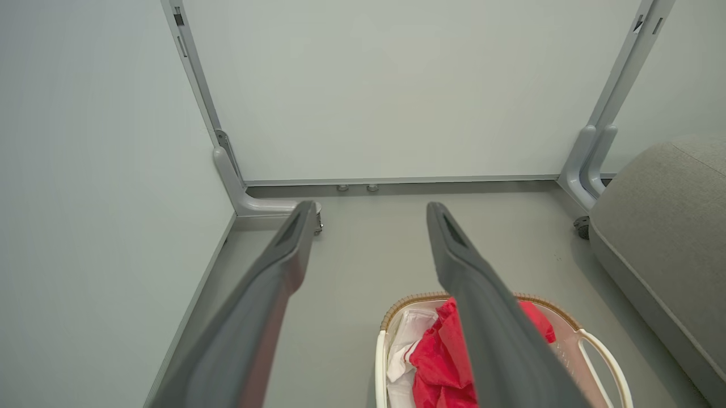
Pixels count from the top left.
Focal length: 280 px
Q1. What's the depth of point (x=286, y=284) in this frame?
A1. 0.080m

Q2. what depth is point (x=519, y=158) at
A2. 0.776m

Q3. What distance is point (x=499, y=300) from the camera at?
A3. 0.069m

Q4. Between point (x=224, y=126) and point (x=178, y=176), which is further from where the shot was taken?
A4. point (x=224, y=126)

